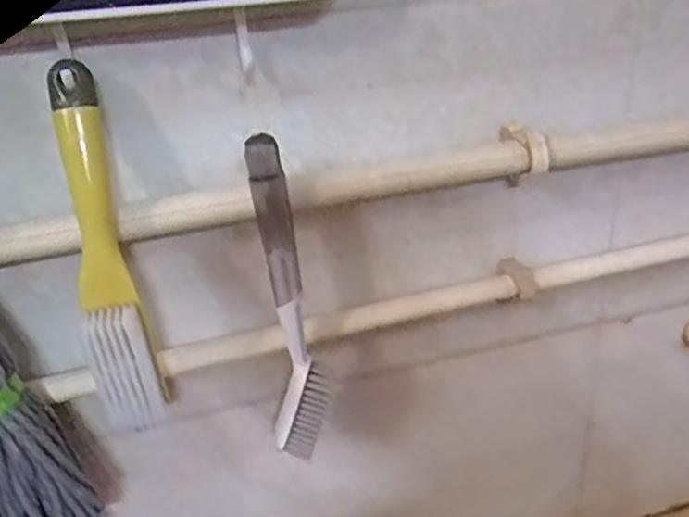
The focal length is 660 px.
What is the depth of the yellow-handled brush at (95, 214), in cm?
40.7
